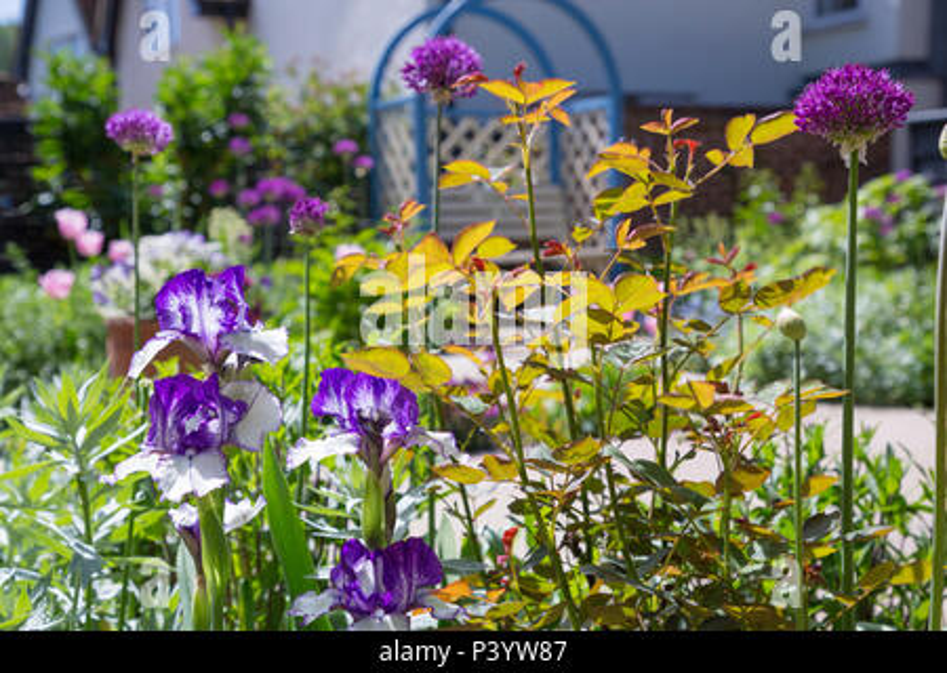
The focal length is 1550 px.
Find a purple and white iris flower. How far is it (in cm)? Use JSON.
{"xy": [200, 432], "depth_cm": 100.6}
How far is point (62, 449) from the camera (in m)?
1.30
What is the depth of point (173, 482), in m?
0.99
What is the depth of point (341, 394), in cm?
105.7
